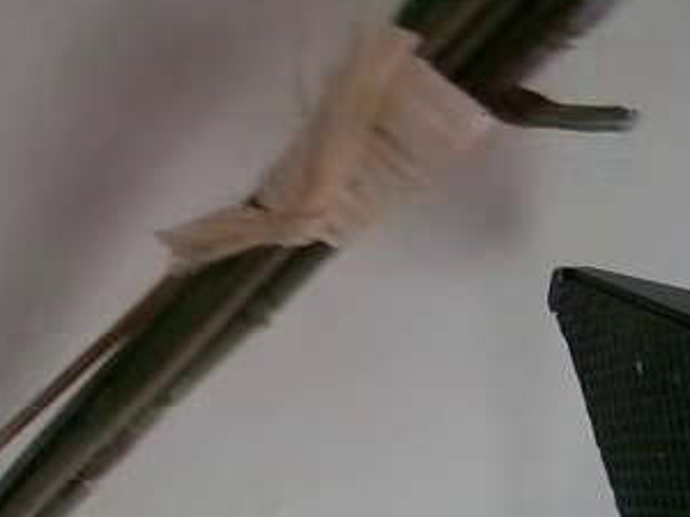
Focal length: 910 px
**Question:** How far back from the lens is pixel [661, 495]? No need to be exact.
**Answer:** The depth of pixel [661, 495] is 9 centimetres.

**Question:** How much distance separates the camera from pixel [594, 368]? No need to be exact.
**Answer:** Relative to the camera, pixel [594, 368] sits at a depth of 10 centimetres.

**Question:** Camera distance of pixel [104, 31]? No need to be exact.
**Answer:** Pixel [104, 31] lies at roughly 10 centimetres from the camera.

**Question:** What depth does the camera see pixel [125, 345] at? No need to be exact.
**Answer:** Pixel [125, 345] is at a depth of 10 centimetres.

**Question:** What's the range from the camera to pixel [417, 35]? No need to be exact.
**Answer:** The distance from the camera to pixel [417, 35] comes out to 8 centimetres.

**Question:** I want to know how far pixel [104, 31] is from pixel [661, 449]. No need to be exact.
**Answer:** Pixel [104, 31] and pixel [661, 449] sit about 7 centimetres from each other.

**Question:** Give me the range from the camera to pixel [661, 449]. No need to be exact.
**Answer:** The image puts pixel [661, 449] at a depth of 9 centimetres.

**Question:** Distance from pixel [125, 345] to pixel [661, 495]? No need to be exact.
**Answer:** Taking depth into account, pixel [661, 495] and pixel [125, 345] are 5 centimetres apart.

